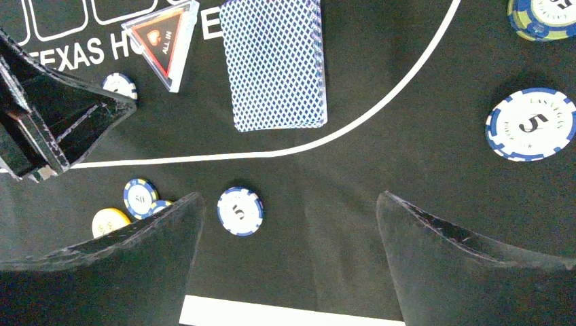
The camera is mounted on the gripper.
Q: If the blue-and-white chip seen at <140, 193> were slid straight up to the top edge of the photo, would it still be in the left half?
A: yes
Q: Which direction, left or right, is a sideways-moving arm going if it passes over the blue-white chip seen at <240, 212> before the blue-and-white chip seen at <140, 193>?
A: left
